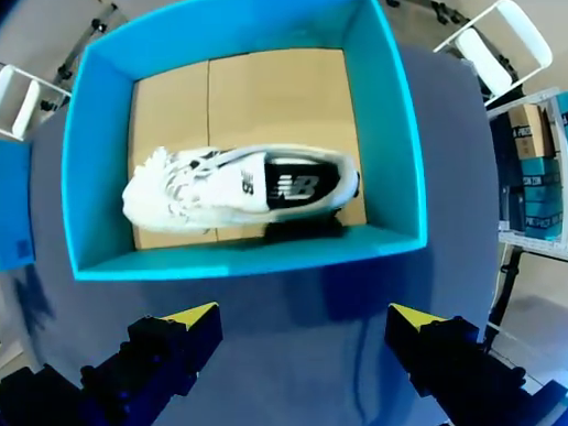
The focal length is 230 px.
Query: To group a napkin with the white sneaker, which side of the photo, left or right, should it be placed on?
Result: Left.
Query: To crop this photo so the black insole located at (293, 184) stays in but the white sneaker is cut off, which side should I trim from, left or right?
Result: Left.
